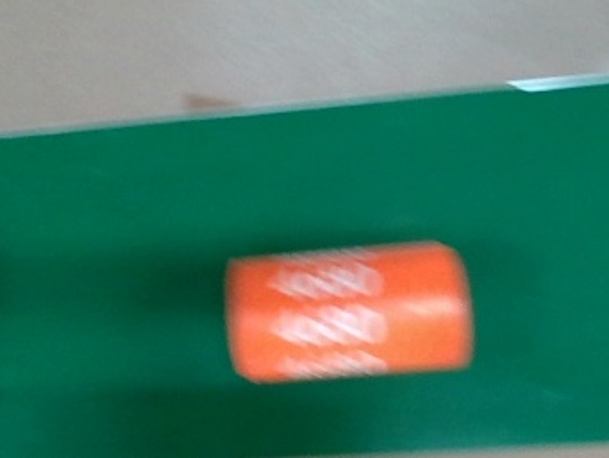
The orange cylinder measures 1.6 in across.
Judging from the image, the orange cylinder is about 3.2 in long.
Relative to the camera, the orange cylinder sits at a depth of 9.0 in.
